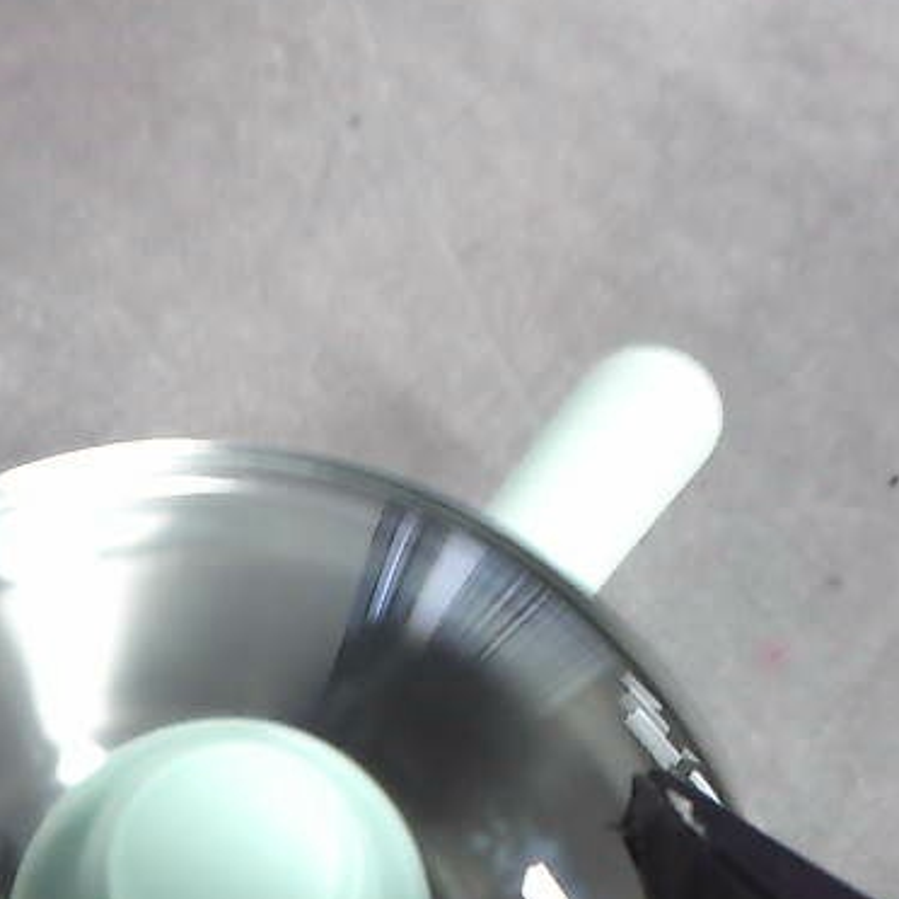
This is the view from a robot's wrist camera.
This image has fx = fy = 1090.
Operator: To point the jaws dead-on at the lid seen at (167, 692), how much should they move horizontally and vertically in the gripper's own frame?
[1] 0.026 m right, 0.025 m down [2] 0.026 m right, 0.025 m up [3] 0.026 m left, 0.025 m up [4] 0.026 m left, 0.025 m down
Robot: [4] 0.026 m left, 0.025 m down
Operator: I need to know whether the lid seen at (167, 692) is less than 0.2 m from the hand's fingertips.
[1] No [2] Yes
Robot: [2] Yes
